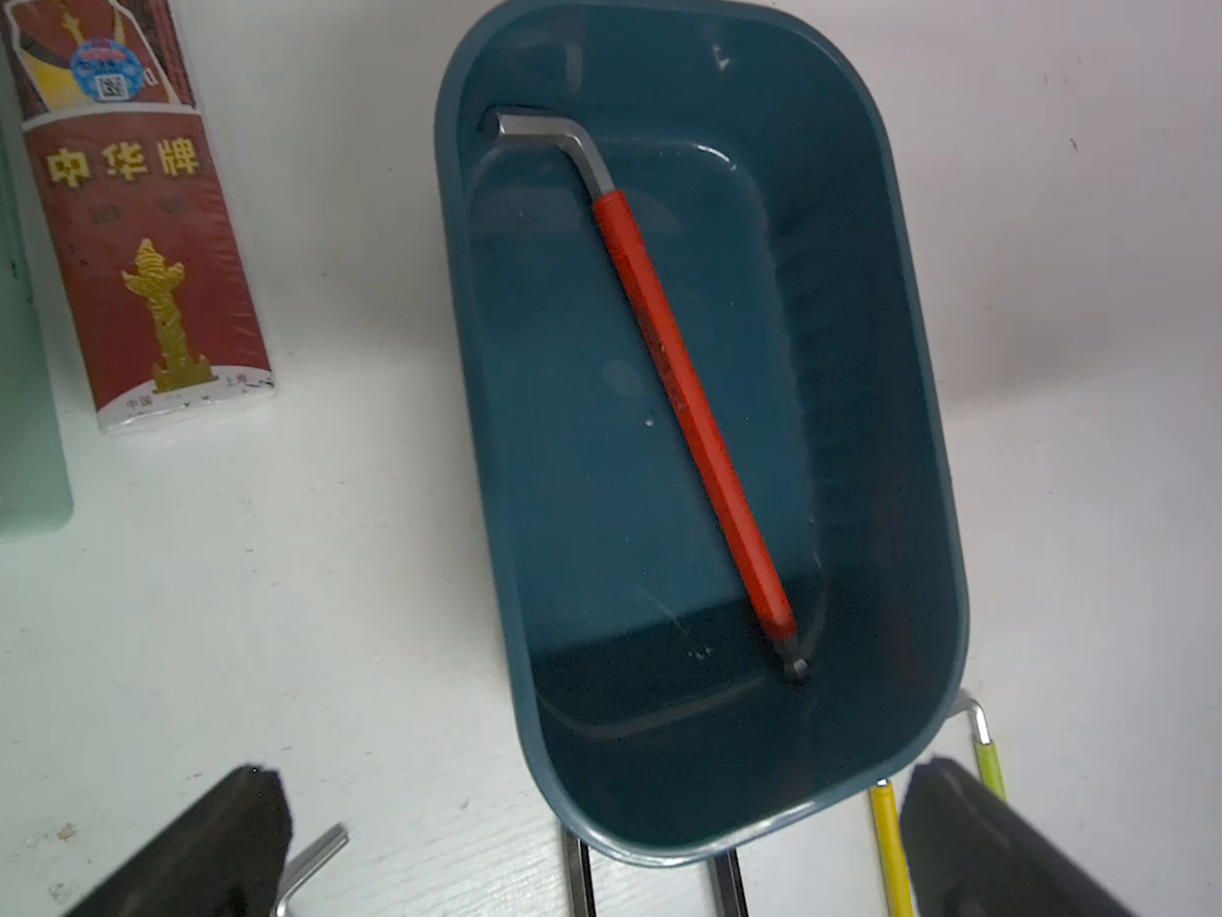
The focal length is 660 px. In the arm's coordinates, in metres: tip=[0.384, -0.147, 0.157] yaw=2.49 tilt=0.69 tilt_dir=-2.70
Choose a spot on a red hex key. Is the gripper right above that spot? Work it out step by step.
Red hex key: at (687, 391)
Where the gripper would land: (449, 629)
Error right in the picture ≈ 0.090 m
Error up in the picture ≈ 0.084 m
Picture right, in the arm's axes = (cos(yaw), sin(yaw)) = (cos(2.49), sin(2.49)) = (-0.795, 0.606)
Picture up, in the arm's axes = (-sin(yaw), cos(yaw)) = (-0.606, -0.795)
Move = error right * picture right + error up * picture up = 0.090 * (-0.795, 0.606) + 0.084 * (-0.606, -0.795) = (-0.122, -0.012) m
New position = tip + move = (0.384, -0.147) + (-0.122, -0.012) = (0.262, -0.159) m
Distance to move = sqrt((-0.122)^2 + (-0.012)^2) = 0.123 m
Lined up (within 0.02 m)? 0.123 >= 0.02, so no
